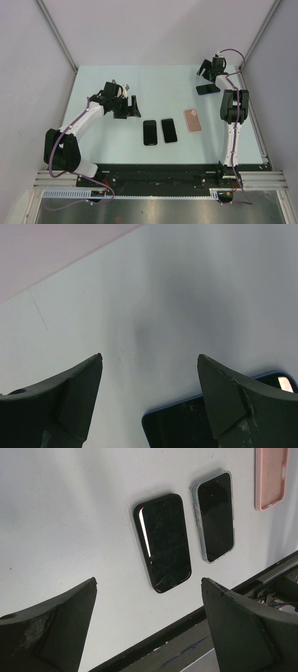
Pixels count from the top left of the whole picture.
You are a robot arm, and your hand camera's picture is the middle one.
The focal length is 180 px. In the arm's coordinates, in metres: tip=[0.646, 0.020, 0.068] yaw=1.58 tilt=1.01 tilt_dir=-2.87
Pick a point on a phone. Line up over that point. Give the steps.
Phone: at (186, 425)
Spot straight below the gripper: (167, 355)
Gap right in the picture ~ 0.018 m
Gap up in the picture ~ -0.068 m
Picture right, in the arm's axes = (cos(yaw), sin(yaw)) = (cos(1.58), sin(1.58)) = (-0.009, 1.000)
Picture up, in the arm's axes = (-sin(yaw), cos(yaw)) = (-1.000, -0.009)
Move = gap right * picture right + gap up * picture up = 0.018 * (-0.009, 1.000) + (-0.068) * (-1.000, -0.009) = (0.068, 0.019) m
Target = tip + move = (0.646, 0.020) + (0.068, 0.019) = (0.714, 0.039) m
Distance to move = sqrt(0.068**2 + 0.019**2) = 0.071 m
Lined up before the move (within 0.02 m)? 0.071 >= 0.02, so no
